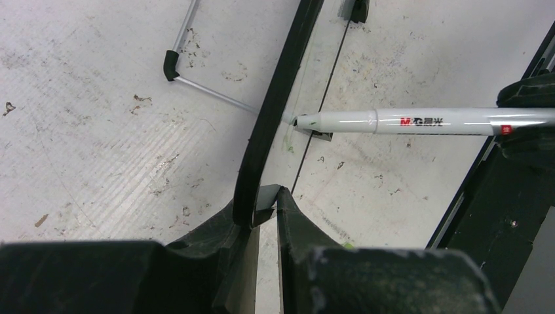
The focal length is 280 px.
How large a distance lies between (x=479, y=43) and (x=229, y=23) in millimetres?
337

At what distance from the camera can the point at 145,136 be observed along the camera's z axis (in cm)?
25.2

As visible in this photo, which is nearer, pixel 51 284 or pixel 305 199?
pixel 51 284

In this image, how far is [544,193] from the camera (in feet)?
1.35

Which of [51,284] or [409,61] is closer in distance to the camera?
[51,284]

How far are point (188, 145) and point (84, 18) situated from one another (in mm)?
137

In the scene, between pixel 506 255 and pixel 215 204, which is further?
pixel 506 255

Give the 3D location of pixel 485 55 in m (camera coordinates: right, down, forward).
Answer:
(0.282, -0.138, 0.383)

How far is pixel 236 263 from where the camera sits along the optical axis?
0.08 m

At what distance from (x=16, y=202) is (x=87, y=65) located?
0.409 ft

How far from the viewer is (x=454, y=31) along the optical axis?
366mm

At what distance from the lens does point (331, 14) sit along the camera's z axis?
1.025ft

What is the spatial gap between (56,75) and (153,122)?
0.08 metres

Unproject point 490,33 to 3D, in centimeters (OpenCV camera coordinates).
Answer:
(29.2, -16.9, 38.7)

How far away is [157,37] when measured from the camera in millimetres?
257

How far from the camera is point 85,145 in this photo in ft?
0.78

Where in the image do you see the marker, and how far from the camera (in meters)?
[407,121], 0.106 meters

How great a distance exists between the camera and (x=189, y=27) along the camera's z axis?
0.27 meters
